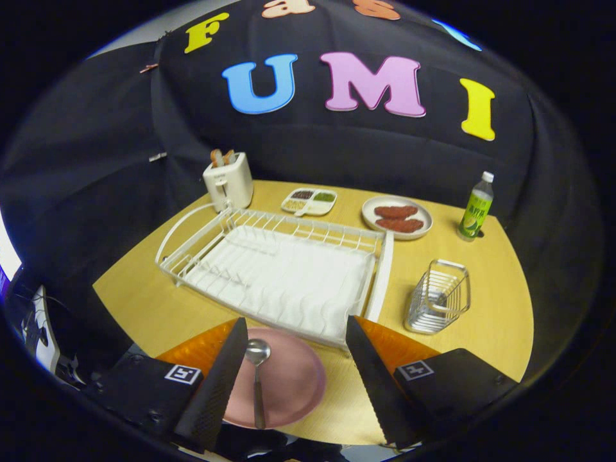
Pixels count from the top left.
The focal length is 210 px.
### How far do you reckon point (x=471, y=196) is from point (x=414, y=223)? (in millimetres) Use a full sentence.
Point (x=471, y=196) and point (x=414, y=223) are 182 mm apart.

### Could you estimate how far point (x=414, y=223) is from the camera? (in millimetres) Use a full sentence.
From the lens, point (x=414, y=223) is about 493 mm away.

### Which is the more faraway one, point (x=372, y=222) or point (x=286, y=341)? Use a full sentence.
Of the two, point (x=372, y=222) and point (x=286, y=341), the farther is point (x=372, y=222).

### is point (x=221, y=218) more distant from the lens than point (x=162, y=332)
yes

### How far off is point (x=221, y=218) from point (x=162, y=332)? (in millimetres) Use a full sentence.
The distance of point (x=162, y=332) from point (x=221, y=218) is about 321 mm.

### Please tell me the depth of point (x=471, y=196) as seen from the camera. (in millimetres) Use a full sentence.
Point (x=471, y=196) lies at roughly 404 mm from the camera.

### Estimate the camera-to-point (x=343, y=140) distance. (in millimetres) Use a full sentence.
Relative to the camera, point (x=343, y=140) sits at a depth of 699 mm.

